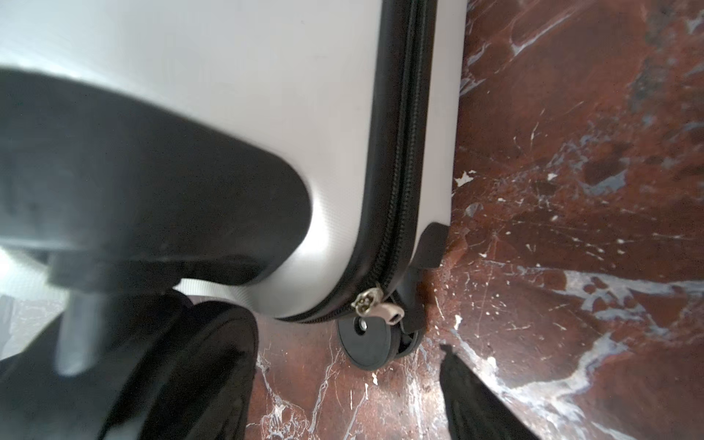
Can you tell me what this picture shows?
It shows a close-up of the corner of a silvery-white suitcase with black trim, a zipper and wheels, on a reddish-brown marble floor with white veins.
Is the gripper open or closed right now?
The gripper looks open, with a gap between its dark fingers.
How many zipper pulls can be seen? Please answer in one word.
One
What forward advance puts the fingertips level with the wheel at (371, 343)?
5.8 centimeters.
